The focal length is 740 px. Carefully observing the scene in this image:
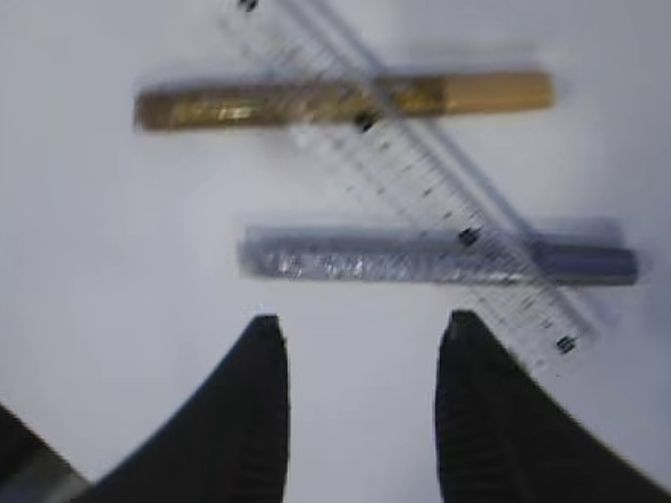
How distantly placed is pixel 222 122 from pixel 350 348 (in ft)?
0.305

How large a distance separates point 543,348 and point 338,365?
73 millimetres

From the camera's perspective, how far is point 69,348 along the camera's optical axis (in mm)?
279

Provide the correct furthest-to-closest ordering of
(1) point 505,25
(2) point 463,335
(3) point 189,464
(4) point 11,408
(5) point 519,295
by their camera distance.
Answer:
(4) point 11,408 → (5) point 519,295 → (1) point 505,25 → (2) point 463,335 → (3) point 189,464

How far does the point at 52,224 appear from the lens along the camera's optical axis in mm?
262

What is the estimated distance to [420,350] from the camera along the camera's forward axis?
0.881ft

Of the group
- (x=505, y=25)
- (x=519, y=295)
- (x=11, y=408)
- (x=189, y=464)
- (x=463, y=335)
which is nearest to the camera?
(x=189, y=464)

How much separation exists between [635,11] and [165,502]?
20.9 cm

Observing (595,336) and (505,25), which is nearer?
(505,25)

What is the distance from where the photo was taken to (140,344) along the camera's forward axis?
276 millimetres

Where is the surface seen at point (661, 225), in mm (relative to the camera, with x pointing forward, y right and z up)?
(246, 108, 9)

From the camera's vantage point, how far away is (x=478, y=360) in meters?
0.100

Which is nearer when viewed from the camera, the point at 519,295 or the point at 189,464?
the point at 189,464

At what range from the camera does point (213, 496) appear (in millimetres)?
74

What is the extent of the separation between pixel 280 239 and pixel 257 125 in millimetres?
42

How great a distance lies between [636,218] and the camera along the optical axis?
246mm

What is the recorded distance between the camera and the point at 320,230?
25.5 cm

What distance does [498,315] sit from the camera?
0.855 ft

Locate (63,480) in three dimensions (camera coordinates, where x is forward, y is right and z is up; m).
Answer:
(0.312, -0.107, -0.090)

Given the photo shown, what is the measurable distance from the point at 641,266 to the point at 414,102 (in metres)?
0.098

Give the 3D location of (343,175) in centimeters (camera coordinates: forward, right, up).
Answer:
(24.8, 0.3, 2.5)

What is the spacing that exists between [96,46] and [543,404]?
0.200 m

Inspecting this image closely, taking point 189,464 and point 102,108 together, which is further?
point 102,108
